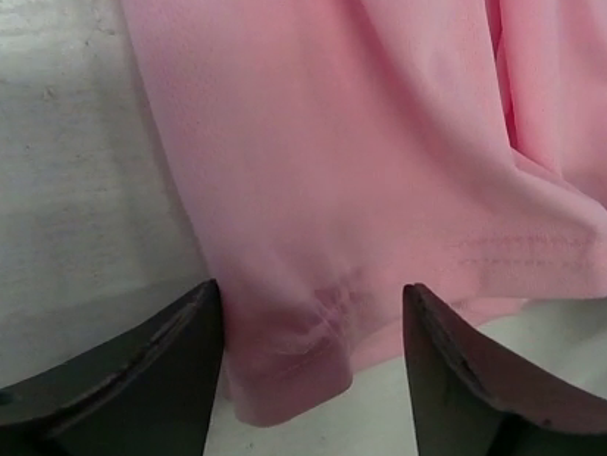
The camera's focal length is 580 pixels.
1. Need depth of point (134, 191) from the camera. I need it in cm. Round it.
Maybe 14 centimeters.
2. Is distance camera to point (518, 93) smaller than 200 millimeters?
yep
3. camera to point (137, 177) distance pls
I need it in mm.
Its depth is about 141 millimeters.
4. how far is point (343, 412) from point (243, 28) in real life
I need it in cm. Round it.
They're about 12 centimeters apart.
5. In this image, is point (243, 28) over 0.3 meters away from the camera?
nope
